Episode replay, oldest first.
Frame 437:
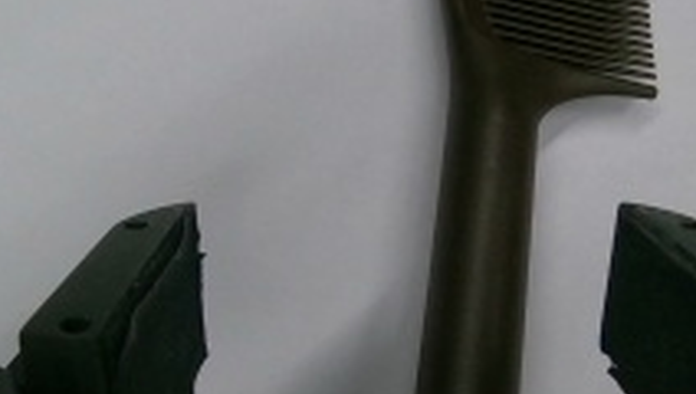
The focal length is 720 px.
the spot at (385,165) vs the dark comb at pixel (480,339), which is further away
The spot at (385,165)

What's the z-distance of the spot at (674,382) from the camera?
Roughly 0.084 meters

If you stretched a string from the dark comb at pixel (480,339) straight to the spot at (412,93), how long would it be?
Roughly 0.060 meters

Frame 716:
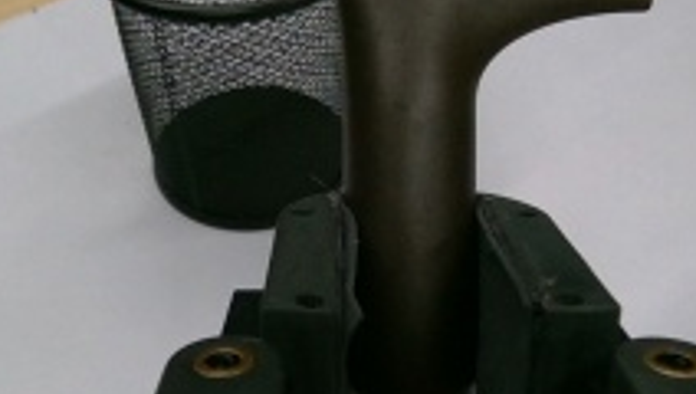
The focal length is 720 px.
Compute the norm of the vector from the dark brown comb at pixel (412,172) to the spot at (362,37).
Roughly 0.018 meters

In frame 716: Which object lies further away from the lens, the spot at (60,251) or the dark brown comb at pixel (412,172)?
The spot at (60,251)

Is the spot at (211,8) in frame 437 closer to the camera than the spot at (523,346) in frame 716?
No

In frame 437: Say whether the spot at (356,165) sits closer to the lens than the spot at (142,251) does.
No

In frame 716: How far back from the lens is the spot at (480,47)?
Roughly 0.091 meters

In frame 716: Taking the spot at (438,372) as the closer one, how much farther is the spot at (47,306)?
Roughly 0.169 meters

